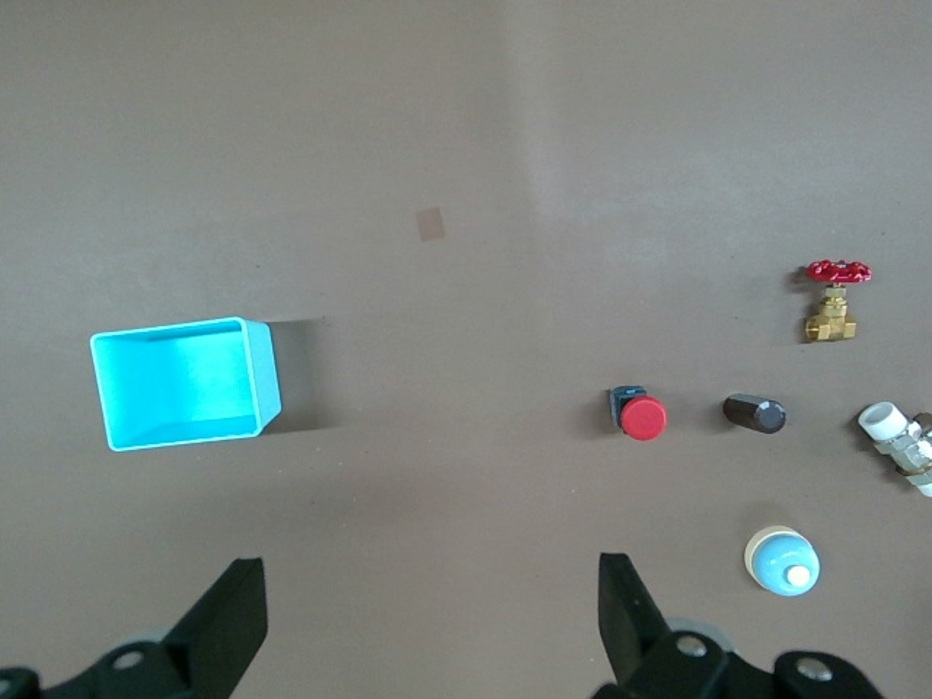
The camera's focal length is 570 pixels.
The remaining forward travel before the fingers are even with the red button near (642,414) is 31.6 cm.
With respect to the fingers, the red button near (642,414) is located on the right.
